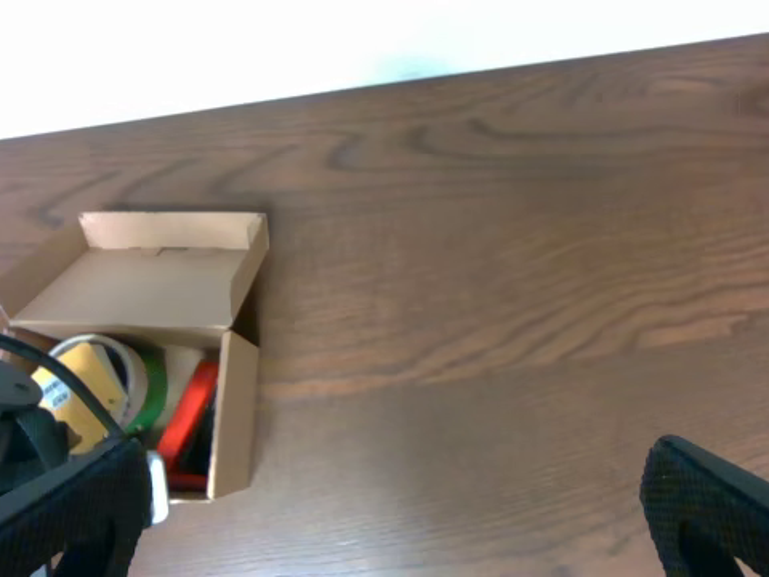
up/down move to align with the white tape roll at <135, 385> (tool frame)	Down by 19.3 centimeters
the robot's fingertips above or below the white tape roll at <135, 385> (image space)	Below
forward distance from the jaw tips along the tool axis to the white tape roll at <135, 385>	29.9 centimeters
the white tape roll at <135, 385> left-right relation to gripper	Left
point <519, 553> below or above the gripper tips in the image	Below
